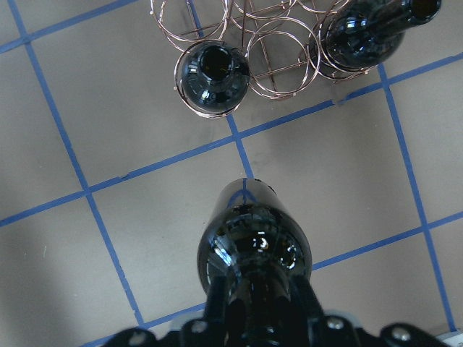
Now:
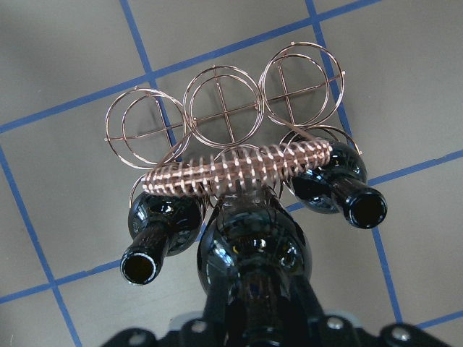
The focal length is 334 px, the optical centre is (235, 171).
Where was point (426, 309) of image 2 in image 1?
[448, 204]
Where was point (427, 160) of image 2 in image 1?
[445, 57]
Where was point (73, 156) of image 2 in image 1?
[106, 60]
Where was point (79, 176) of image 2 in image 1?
[112, 81]
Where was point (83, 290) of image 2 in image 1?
[117, 197]
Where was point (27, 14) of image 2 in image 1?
out of view
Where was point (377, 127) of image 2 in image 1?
hidden
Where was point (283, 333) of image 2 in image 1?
on the gripper
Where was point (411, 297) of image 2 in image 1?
[433, 193]
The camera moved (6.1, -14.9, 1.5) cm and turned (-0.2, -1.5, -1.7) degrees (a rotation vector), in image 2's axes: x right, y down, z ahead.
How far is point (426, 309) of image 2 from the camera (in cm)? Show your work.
In image 1: (448, 204)
Lens distortion: small
Corrected for the turn = (448, 204) rotated by (0.2, 1.5, 1.7) degrees = (459, 210)
Shift in y = 210 − 309 = -99 px
Pixels from centre = 210 − 171 = 39 px
Depth = (focal length × move down − pixels from centre × move ahead) / shift = (334 × (-14.9) − 39 × 1.5) / (-99) = (-4976.6 − 58.5) / (-99) = -5035.1 / (-99) = 50.9 cm
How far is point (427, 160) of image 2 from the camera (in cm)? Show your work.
In image 1: (445, 57)
Lens distortion: small
Corrected for the turn = (445, 57) rotated by (0.2, 1.5, 1.7) degrees = (461, 60)
Shift in y = 60 − 160 = -100 px
Pixels from centre = 60 − 171 = -111 px
Depth = (focal length × move down − pixels from centre × move ahead) / shift = (334 × (-14.9) − (-111) × 1.5) / (-100) = (-4976.6 − (-166.5)) / (-100) = -4810.1 / (-100) = 48.1 cm
